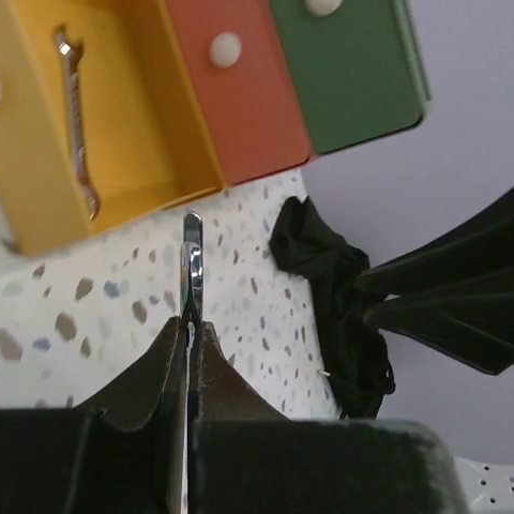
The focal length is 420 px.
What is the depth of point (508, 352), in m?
0.228
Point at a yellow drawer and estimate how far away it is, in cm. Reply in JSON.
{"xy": [151, 160], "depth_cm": 37.5}
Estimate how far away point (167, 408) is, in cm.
7.6
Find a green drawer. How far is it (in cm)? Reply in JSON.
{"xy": [353, 61], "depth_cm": 26.0}
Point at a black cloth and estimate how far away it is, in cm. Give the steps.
Position in the image: (306, 248)
Opposite edges: (294, 197), (383, 399)
Span in the image = sqrt((383 - 294)^2 + (399 - 197)^2) = 221 px
Actual span: about 35.4 cm
Depth = focal length * actual span / span in the image = 420 * 35.4 / 221 = 67.3 cm
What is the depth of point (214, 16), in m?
0.290
